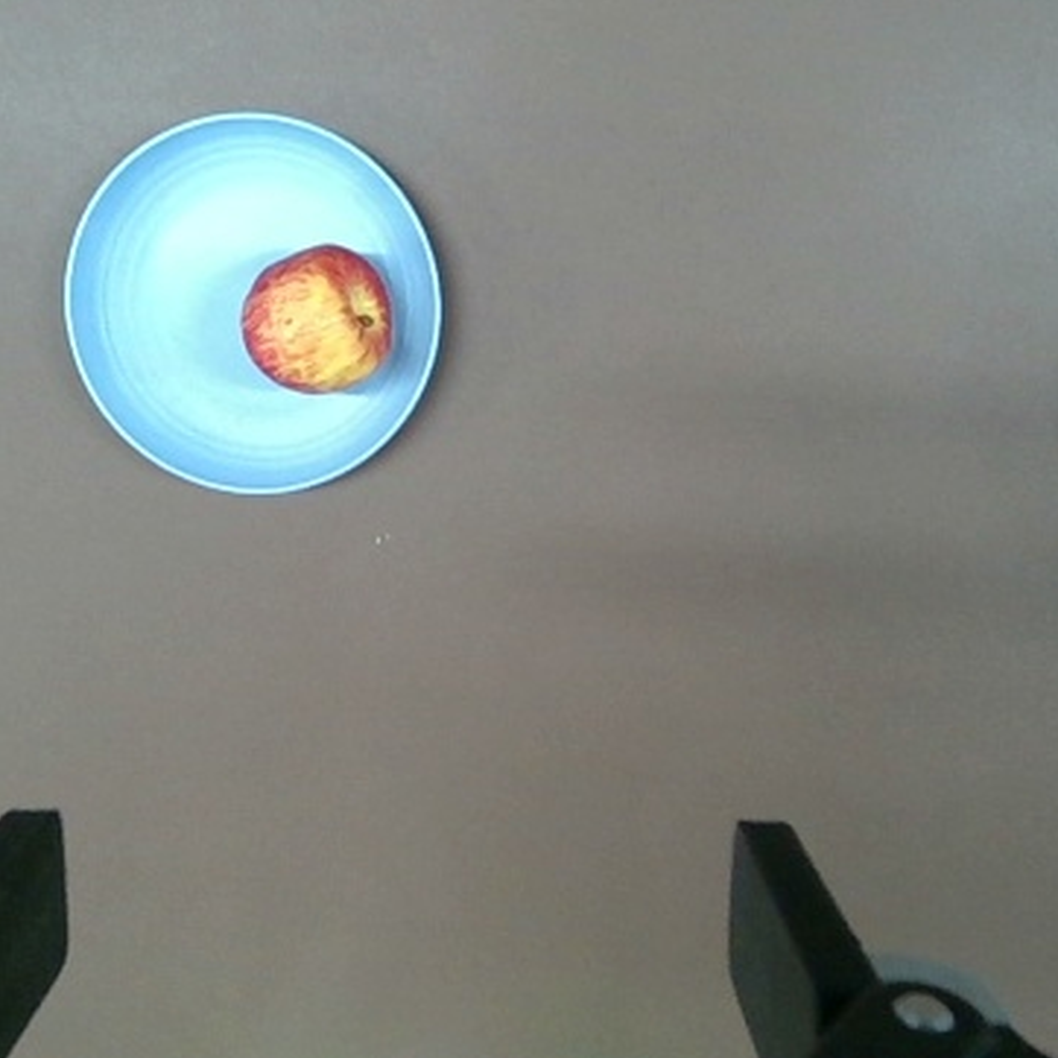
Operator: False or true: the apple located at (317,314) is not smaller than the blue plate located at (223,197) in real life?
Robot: false
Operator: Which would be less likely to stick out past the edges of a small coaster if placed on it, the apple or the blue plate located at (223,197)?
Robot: the apple
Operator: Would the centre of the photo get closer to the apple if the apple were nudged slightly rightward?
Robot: yes
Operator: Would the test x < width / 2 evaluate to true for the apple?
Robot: yes
